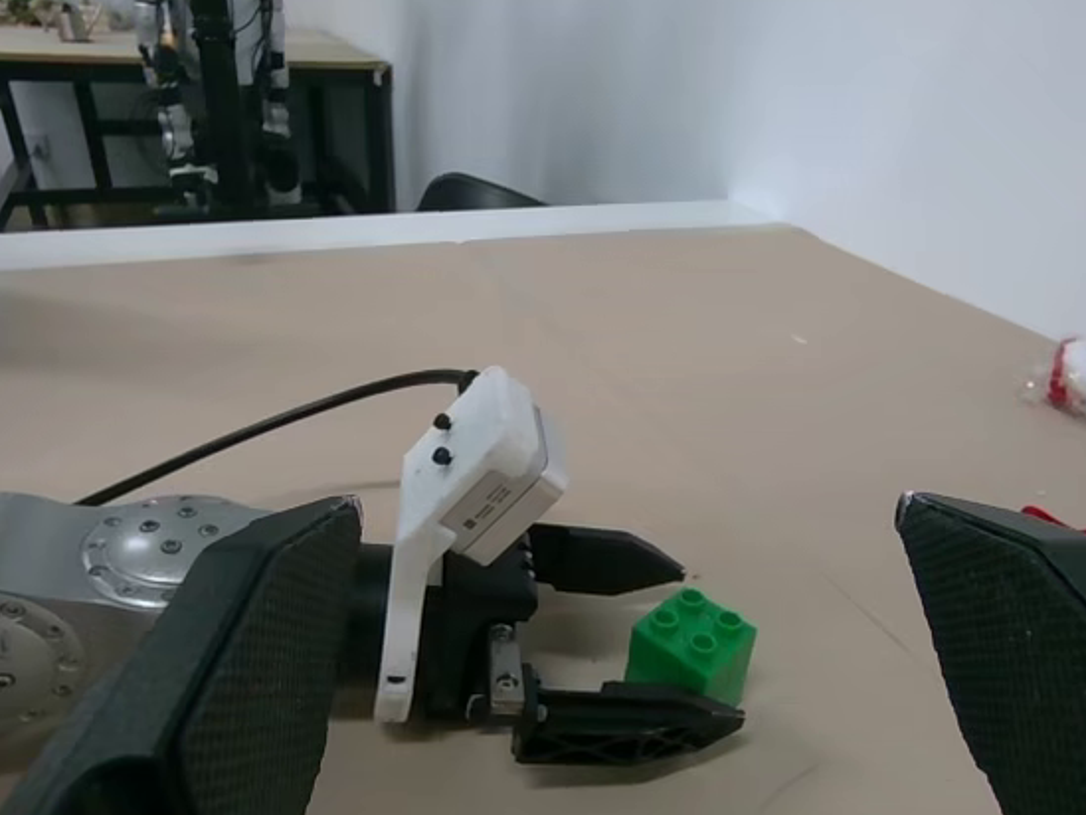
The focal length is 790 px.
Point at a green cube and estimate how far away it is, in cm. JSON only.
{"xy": [689, 645], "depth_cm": 24.5}
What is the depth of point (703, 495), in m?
0.392
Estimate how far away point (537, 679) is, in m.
0.229
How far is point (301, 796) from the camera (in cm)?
8.0
